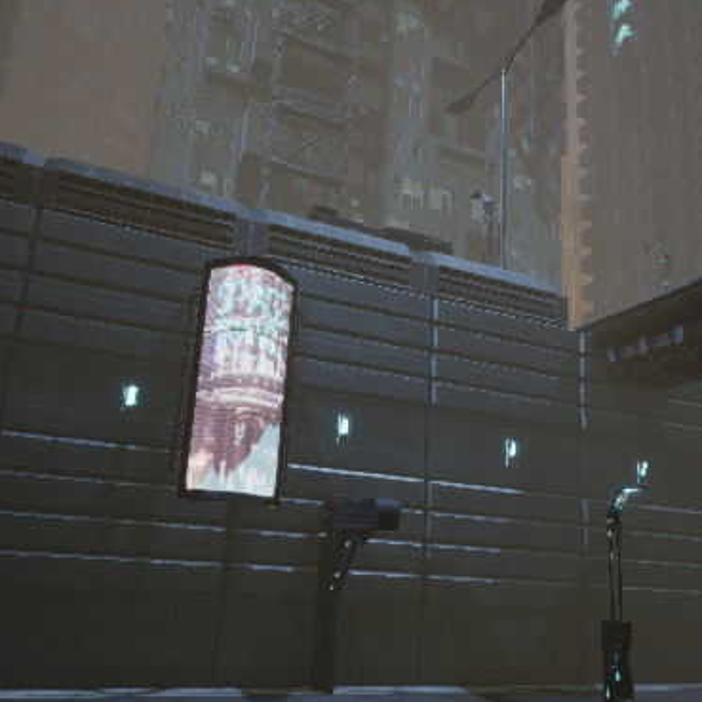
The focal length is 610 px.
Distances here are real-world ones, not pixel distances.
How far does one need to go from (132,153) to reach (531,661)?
2551 inches

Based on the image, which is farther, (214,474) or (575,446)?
(575,446)

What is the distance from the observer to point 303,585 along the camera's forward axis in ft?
53.1

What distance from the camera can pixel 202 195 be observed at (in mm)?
19045

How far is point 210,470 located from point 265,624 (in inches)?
174

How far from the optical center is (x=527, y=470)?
20.4m

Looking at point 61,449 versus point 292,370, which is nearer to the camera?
point 61,449

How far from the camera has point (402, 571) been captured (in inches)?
695

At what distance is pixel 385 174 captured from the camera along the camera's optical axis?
39.1 meters

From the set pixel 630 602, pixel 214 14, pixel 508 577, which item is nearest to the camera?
pixel 508 577

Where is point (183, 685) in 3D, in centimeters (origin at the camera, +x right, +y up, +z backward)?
(-430, -861, -1461)

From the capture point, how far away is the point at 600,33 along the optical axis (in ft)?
222

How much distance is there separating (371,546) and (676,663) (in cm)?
1232

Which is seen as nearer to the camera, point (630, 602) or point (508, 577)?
point (508, 577)

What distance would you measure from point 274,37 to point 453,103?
471 inches

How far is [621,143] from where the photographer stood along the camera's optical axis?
6052 cm

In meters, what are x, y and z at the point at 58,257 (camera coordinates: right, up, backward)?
(-7.76, 2.38, -15.93)

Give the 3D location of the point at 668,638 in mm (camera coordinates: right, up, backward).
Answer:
(10981, -10071, -20926)

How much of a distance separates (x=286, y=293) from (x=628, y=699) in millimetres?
13722

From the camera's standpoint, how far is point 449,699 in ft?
51.3

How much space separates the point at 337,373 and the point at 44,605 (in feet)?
32.5

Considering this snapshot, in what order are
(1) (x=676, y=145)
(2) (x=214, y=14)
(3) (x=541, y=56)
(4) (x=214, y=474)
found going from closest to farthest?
(4) (x=214, y=474), (2) (x=214, y=14), (3) (x=541, y=56), (1) (x=676, y=145)

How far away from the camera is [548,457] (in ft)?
68.5
